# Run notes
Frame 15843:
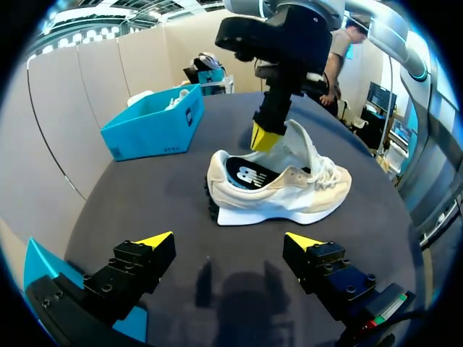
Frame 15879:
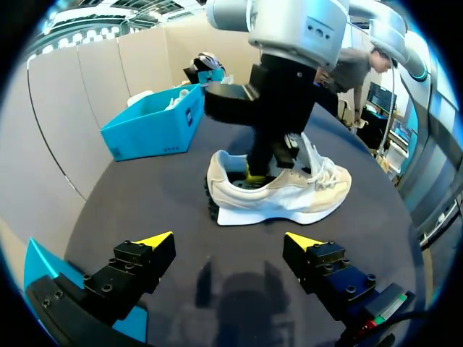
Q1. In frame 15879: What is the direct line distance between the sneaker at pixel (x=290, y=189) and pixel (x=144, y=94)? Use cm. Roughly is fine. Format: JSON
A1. {"value_cm": 245}

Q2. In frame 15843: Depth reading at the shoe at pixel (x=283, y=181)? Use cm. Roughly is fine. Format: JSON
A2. {"value_cm": 20}

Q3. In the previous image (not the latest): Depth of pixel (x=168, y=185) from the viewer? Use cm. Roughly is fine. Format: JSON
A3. {"value_cm": 35}

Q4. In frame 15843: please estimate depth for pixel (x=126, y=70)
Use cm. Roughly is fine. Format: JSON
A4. {"value_cm": 147}

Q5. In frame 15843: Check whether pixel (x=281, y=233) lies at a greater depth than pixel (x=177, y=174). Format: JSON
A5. {"value": false}

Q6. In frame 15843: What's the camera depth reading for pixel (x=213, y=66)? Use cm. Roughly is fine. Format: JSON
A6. {"value_cm": 144}

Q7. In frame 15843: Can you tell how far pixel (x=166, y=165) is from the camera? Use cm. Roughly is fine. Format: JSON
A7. {"value_cm": 40}

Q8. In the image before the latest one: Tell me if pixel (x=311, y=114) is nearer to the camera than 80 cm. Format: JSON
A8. {"value": true}

